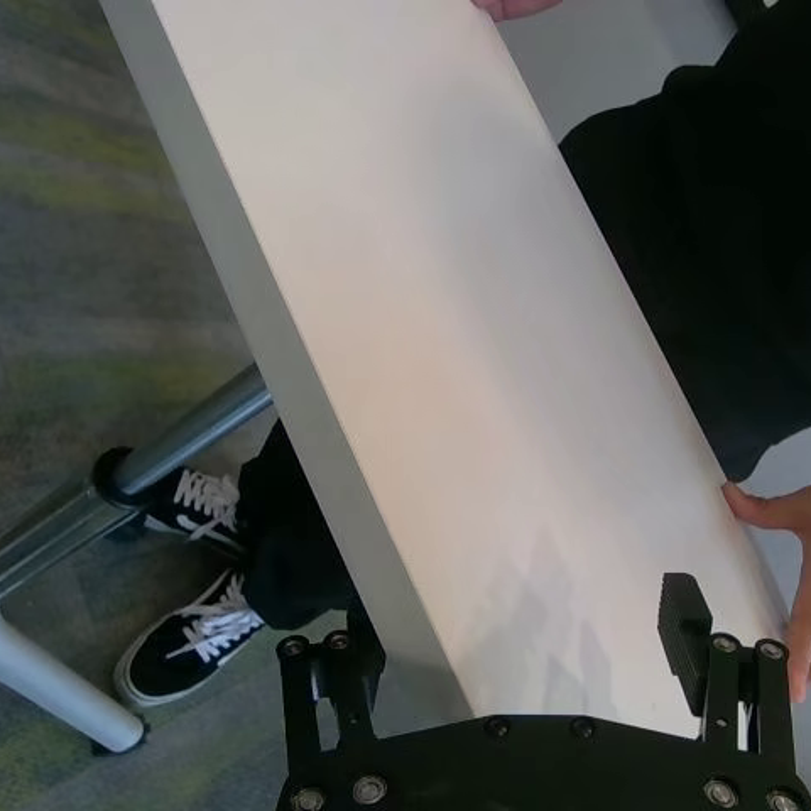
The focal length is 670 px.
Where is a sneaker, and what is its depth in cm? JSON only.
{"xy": [195, 641], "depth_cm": 87.6}
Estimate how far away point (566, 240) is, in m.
0.402
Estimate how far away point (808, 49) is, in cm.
47.5
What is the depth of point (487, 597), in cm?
16.5
